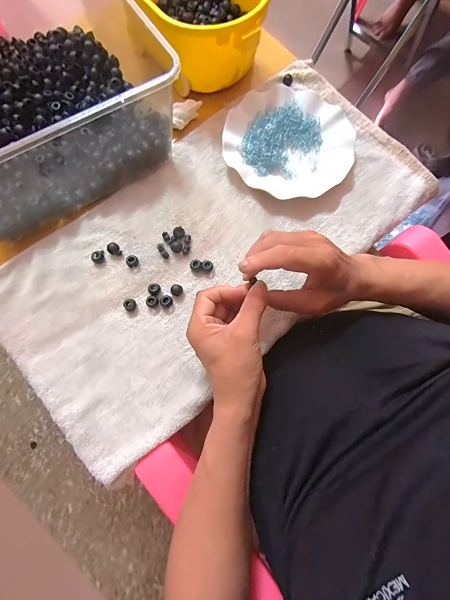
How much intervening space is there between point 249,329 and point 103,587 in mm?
849

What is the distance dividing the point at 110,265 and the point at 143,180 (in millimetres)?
130

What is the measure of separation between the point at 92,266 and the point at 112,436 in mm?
210

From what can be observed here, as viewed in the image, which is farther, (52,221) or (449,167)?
(449,167)

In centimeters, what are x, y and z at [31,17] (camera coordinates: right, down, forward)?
(-81.8, -119.7, 124.0)

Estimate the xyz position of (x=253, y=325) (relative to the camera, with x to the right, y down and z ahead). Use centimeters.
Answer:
(2.7, 2.5, 28.2)

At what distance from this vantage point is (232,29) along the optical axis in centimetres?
36.1

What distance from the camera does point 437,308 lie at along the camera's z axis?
0.32 meters

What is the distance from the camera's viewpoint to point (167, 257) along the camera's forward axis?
1.265 feet

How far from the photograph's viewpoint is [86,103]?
0.41 meters

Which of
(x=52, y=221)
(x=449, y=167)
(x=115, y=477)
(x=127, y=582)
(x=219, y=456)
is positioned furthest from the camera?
(x=449, y=167)

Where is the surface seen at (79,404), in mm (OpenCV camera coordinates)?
(-169, 122, 339)

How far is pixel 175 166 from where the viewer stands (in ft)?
1.38

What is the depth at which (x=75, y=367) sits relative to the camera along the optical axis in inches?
13.70

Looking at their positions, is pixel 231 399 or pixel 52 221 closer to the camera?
pixel 231 399

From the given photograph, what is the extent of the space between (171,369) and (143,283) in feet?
0.38

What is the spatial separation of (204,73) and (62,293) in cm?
36.6

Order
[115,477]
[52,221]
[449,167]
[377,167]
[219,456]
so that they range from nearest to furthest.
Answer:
1. [219,456]
2. [115,477]
3. [52,221]
4. [377,167]
5. [449,167]

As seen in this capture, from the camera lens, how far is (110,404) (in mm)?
342

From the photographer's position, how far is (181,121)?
0.43 metres

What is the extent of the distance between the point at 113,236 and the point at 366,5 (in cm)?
153.6

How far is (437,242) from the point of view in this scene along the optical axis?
410 millimetres
